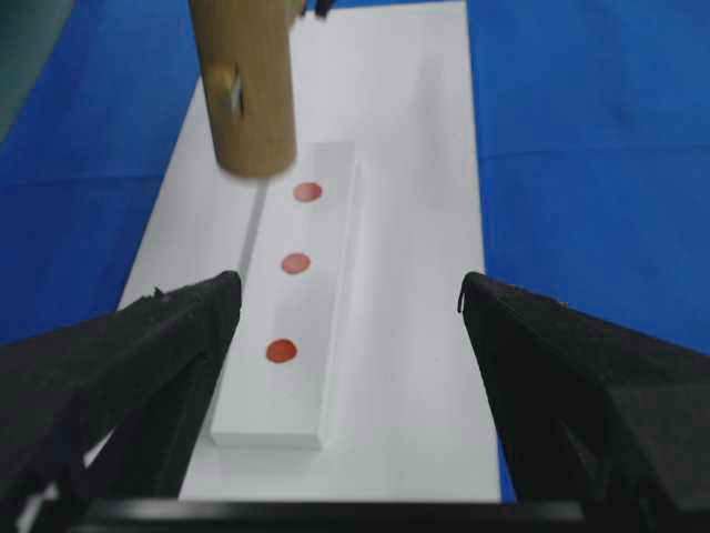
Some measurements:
Prompt: Camera distance of the spot at pixel column 629, row 94?
[1] 85.4 centimeters
[2] 52.6 centimeters
[3] 138.9 centimeters
[4] 32.3 centimeters
Response: [2]

Prompt: Distance of the spot at pixel column 110, row 73 from the lens?
[1] 107.6 centimeters
[2] 62.6 centimeters
Response: [2]

Prompt: Tell me the depth offset from the spot at pixel column 27, row 380 to the spot at pixel column 146, row 60.
[1] 53.8 centimeters
[2] 36.7 centimeters
[3] 78.8 centimeters
[4] 115.4 centimeters
Response: [1]

Prompt: Looking at this photo, is the spot at pixel column 591, row 143 farther from the camera than the spot at pixel column 153, row 102?
[1] No
[2] Yes
Response: [1]

Prompt: what is distance of the spot at pixel column 463, row 198 to the camera
[1] 71.2 centimeters
[2] 46.6 centimeters
[3] 108.7 centimeters
Response: [2]

Prompt: Please compute the straight-line distance between the spot at pixel column 27, row 380 and the spot at pixel column 153, row 102.
[1] 77.7 centimeters
[2] 53.0 centimeters
[3] 24.6 centimeters
[4] 36.1 centimeters
Response: [2]

